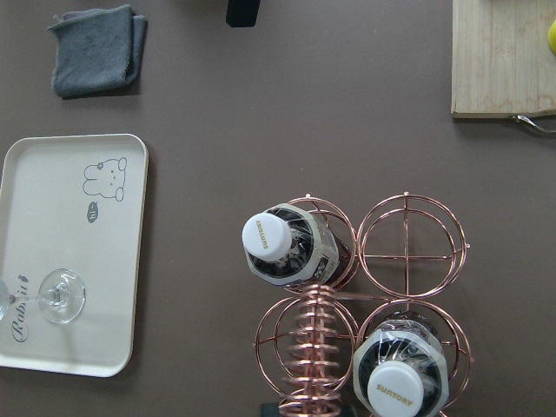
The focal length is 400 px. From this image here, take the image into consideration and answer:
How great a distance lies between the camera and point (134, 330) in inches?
19.74

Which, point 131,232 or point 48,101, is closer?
point 131,232

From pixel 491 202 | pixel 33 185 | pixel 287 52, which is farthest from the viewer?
pixel 33 185

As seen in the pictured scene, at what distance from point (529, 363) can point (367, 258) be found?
0.627 feet

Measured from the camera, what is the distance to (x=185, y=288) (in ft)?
1.629

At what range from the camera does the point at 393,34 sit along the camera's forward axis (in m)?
0.490

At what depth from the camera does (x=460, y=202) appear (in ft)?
1.461

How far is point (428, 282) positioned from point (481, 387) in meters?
0.116

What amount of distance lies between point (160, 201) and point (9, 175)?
0.775 ft

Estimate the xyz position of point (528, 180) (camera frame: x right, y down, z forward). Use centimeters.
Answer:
(26.9, -3.3, 43.4)

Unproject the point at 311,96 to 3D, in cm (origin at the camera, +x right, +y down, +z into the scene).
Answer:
(4.1, -14.1, 49.9)

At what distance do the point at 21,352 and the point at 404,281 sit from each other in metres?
0.495

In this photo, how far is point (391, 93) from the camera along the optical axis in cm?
47.9

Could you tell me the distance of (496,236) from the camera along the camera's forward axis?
432mm

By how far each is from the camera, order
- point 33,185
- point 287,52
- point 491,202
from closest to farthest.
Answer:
point 491,202
point 287,52
point 33,185

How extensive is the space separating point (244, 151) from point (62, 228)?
26.9 cm

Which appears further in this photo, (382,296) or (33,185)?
(33,185)

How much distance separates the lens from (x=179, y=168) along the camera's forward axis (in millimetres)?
522

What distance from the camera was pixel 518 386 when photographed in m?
0.407

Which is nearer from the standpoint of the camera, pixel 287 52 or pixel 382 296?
pixel 382 296

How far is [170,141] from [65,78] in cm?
18.6

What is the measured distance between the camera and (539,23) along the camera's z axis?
0.445 meters

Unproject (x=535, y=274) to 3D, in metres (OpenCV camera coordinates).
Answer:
(0.268, 0.066, 0.419)
